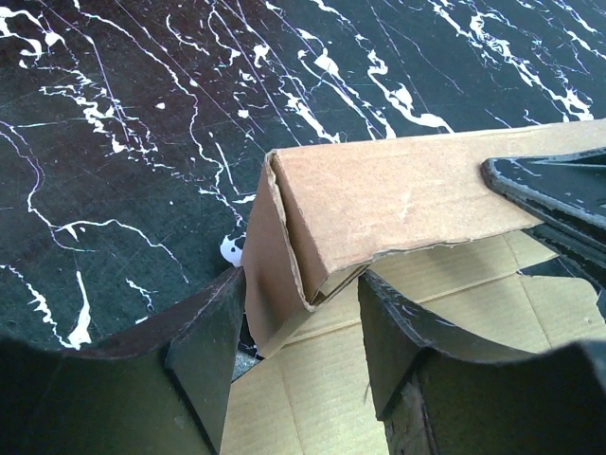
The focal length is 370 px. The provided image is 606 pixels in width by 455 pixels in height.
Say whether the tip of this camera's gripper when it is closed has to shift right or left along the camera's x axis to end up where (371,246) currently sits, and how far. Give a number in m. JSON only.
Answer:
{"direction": "right", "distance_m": 0.021}

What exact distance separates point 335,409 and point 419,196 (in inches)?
4.67

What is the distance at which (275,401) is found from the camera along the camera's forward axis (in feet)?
0.578

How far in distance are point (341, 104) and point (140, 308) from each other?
18.1 centimetres

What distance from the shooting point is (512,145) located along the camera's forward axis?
153mm

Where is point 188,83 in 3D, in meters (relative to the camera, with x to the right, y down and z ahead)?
(-0.072, -0.092, 0.229)

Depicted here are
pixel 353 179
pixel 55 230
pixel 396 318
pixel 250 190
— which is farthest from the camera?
pixel 250 190

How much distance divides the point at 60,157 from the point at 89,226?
0.042 m

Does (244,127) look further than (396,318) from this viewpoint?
Yes

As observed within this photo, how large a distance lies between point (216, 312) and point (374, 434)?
0.127m

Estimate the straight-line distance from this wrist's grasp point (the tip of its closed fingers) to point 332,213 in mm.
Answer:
46

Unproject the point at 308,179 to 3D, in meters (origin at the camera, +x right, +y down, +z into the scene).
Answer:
(0.001, -0.016, 0.117)

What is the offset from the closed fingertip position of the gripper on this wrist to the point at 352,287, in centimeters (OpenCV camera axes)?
(2.9, 1.3, 6.0)

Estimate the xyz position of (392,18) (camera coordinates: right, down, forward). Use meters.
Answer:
(0.074, -0.178, 0.307)

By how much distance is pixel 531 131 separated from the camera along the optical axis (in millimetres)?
161

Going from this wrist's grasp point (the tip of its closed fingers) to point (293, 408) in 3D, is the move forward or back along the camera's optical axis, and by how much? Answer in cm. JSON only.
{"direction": "forward", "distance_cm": 2.8}

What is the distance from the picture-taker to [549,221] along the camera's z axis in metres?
0.125

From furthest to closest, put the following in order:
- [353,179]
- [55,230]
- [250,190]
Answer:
1. [250,190]
2. [55,230]
3. [353,179]

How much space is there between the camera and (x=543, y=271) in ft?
0.822

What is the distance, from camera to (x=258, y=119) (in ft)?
0.765

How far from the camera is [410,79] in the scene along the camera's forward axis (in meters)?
0.286

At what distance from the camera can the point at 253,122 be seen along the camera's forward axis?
0.759 feet

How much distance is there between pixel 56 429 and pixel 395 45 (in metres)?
0.323

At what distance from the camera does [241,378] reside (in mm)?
176

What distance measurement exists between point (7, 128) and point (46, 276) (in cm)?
8.4

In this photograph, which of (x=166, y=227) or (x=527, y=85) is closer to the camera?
(x=166, y=227)
